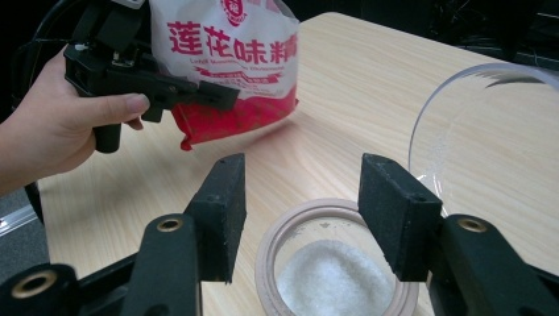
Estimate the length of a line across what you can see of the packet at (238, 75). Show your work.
True size: about 12.1 cm
Edge pixels: (168, 75), (295, 75)
Size in the image = 295 - 168 = 127 px
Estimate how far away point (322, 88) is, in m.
0.412
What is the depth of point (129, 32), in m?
0.207
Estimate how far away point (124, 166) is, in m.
0.346
